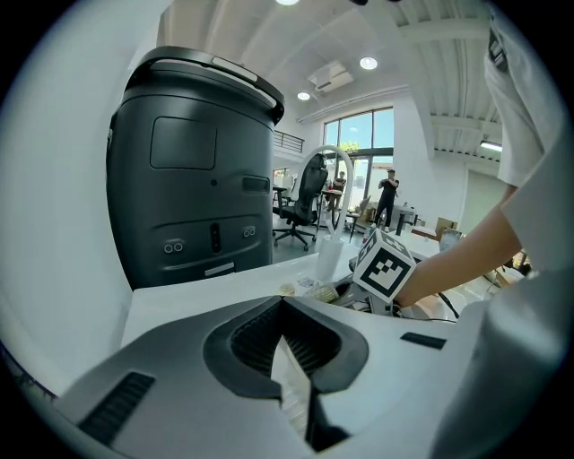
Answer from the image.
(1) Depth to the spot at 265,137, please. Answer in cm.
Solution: About 40.2 cm from the camera.
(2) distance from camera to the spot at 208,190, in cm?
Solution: Roughly 31.1 cm from the viewpoint.
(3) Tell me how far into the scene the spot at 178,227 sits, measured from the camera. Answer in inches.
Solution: Looks like 11.0 in.
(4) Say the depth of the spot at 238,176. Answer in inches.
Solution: Its depth is about 14.2 in.
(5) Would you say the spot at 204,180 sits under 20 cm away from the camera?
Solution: no
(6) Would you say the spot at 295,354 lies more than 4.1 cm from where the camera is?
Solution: yes
